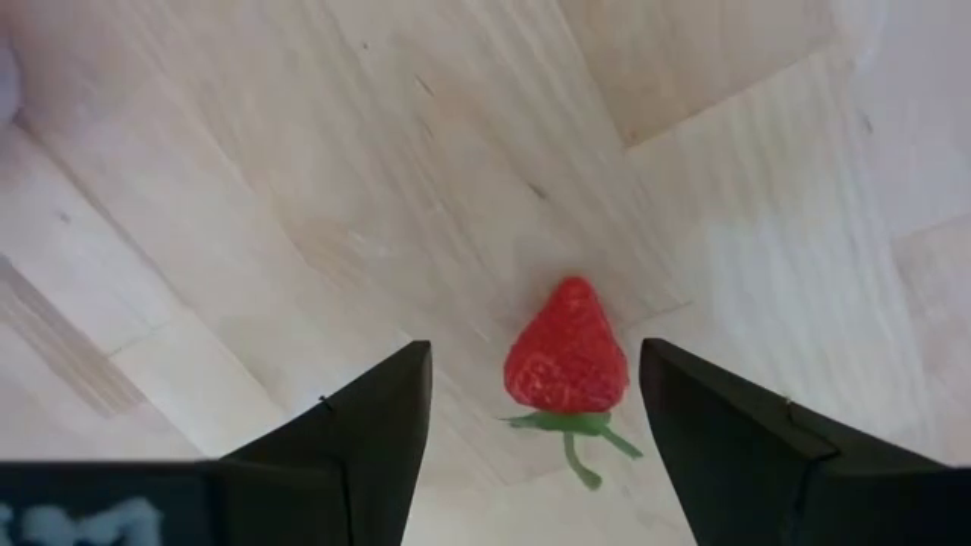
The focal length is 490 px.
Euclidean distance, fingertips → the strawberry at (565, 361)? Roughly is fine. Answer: It measures 2 centimetres.
